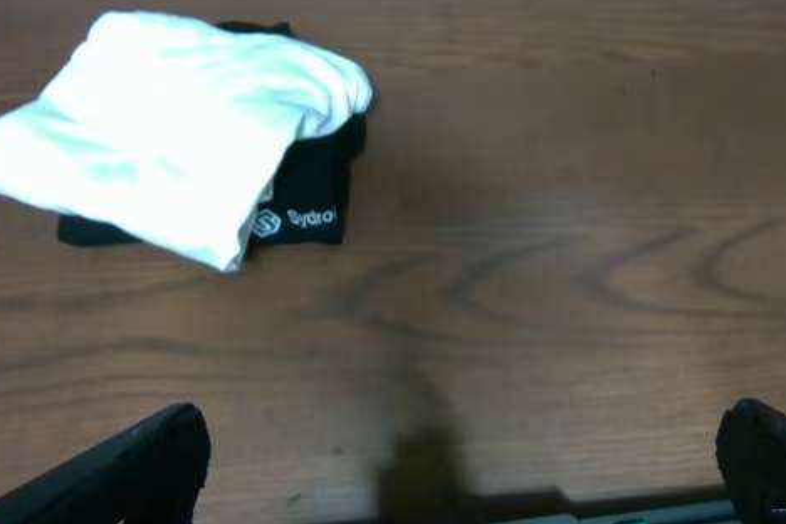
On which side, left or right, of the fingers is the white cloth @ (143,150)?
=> Left
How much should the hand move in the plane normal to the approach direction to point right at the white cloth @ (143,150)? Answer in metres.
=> 0.232m left; 0.043m down
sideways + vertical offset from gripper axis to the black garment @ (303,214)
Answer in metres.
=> 0.124m left; 0.096m down
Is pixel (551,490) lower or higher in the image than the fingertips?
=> Lower
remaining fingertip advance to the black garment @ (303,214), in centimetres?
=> 31.1cm
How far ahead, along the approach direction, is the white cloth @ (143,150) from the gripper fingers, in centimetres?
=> 30.6cm
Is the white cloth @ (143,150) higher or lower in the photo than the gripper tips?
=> Higher
